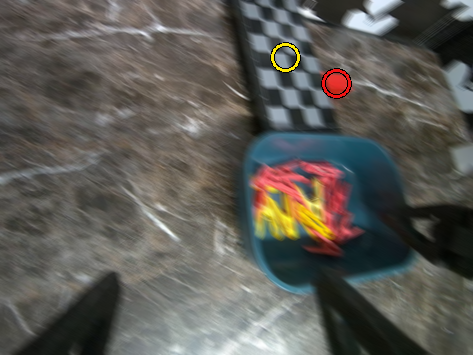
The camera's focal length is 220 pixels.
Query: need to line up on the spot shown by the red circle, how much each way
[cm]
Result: right 21.8 / up 1.9
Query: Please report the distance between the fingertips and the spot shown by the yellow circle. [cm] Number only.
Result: 36.3
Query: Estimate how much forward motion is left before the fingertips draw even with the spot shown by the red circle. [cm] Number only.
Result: 34.1
